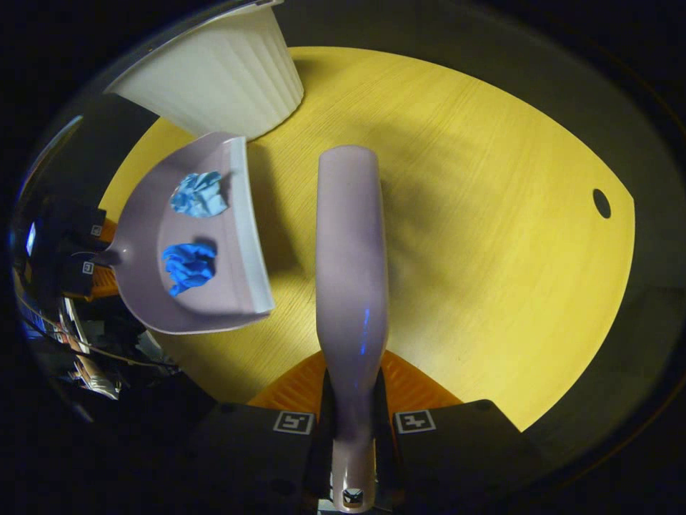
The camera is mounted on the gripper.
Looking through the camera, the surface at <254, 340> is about 18.6 centimetres away.
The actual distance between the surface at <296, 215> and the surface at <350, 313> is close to 11.9 centimetres.
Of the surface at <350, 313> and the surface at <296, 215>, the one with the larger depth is the surface at <296, 215>.
